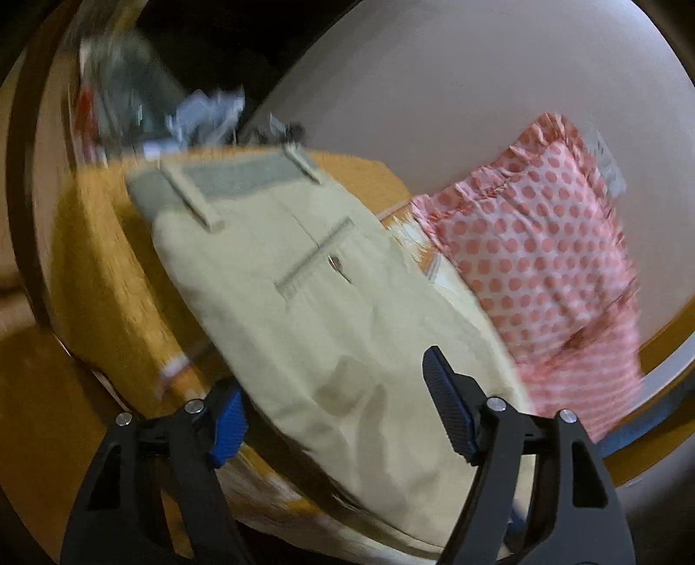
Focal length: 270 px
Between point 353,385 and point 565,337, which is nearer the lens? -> Point 353,385.
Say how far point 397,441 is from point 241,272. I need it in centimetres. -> Approx. 11.8 centimeters.
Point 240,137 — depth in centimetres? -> Approx. 56.7 centimeters.
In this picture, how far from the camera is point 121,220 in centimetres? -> Approx. 9.4 centimeters.
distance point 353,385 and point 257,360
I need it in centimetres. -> Approx. 5.2 centimeters.
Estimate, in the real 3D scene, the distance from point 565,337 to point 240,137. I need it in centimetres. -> Approx. 92.9 centimeters.
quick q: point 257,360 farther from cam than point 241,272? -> No.
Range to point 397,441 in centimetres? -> Approx. 12.3 centimeters.
